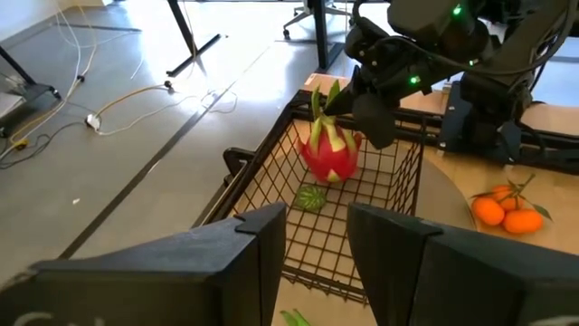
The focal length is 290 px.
Distance of point 49,82 from camera < 7 m?
Yep.
what depth is point 445,184 at
Give it in meters. Roughly is fine. Number only.
0.5
Could you check if point 108,100 is closer to the camera than 2 m?
Nope.
